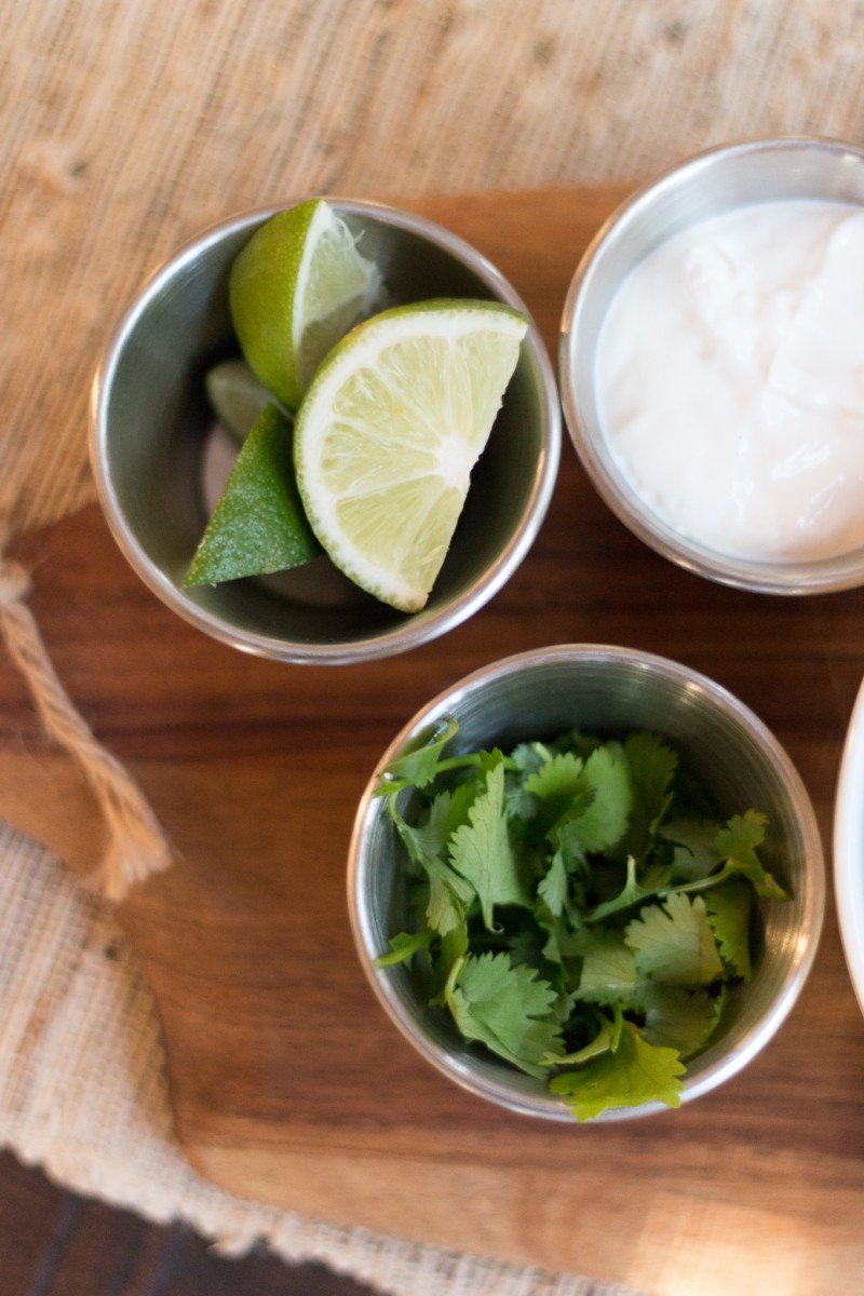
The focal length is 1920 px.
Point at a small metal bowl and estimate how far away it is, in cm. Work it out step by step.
Pixel: (605, 711)
Endpoints: (356, 944), (792, 765)
Span in the image = sqrt((792 - 356)^2 + (944 - 765)^2) = 471 px
Real span ≈ 6.4 cm
Depth = focal length * real span / span in the image = 1920 * 6.4 / 471 = 26.1 cm
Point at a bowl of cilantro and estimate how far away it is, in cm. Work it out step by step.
Pixel: (585, 881)
Endpoints: (410, 721), (760, 1044)
Span in the image = sqrt((760 - 410)^2 + (1044 - 721)^2) = 476 px
Real span ≈ 6.5 cm
Depth = focal length * real span / span in the image = 1920 * 6.5 / 476 = 26.2 cm
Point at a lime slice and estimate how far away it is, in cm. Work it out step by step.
Pixel: (401, 439)
Endpoints: (351, 578), (449, 300)
Span in the image = sqrt((449 - 351)^2 + (578 - 300)^2) = 295 px
Real span ≈ 4.1 cm
Depth = focal length * real span / span in the image = 1920 * 4.1 / 295 = 26.7 cm
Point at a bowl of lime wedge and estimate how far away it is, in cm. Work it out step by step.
Pixel: (324, 432)
Endpoints: (106, 513), (545, 354)
Span in the image = sqrt((545 - 106)^2 + (513 - 354)^2) = 467 px
Real span ≈ 6.6 cm
Depth = focal length * real span / span in the image = 1920 * 6.6 / 467 = 27.1 cm
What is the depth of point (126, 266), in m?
0.341
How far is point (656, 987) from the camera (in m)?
0.262
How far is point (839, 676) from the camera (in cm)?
28.4
